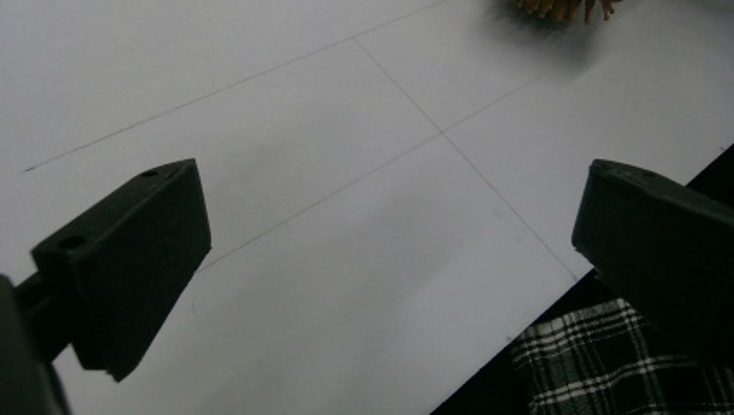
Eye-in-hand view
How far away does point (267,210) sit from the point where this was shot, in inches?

about 7.4 in

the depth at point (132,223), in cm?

about 6.3 cm

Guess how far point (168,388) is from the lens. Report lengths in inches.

about 5.9 in

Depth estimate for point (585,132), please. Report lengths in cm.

about 23.4 cm

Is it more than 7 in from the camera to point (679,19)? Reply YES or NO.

YES

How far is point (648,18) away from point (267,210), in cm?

about 32.8 cm

